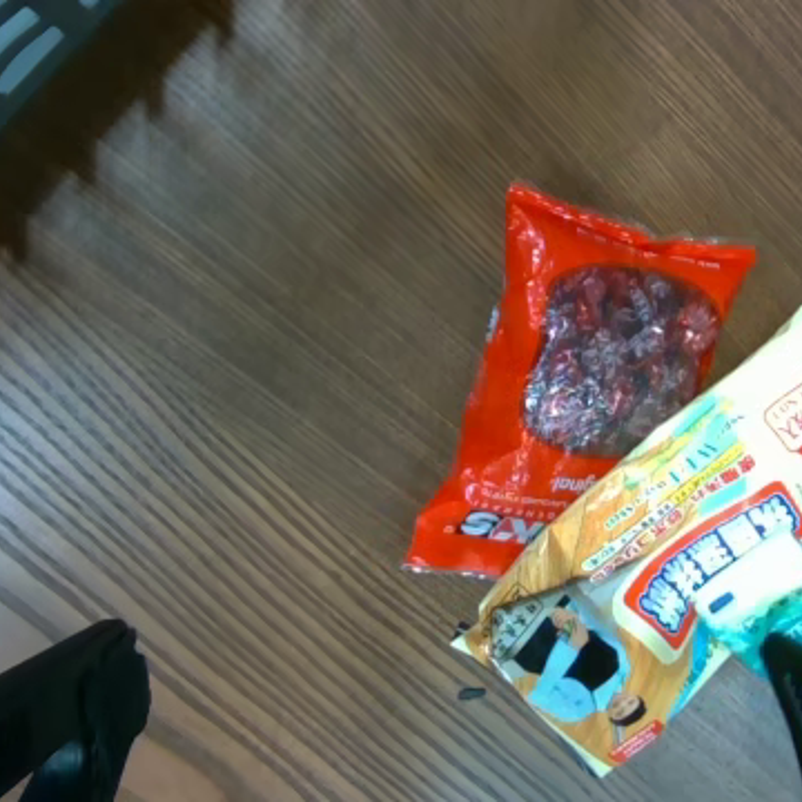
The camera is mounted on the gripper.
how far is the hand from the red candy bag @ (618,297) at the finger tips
About 0.201 m
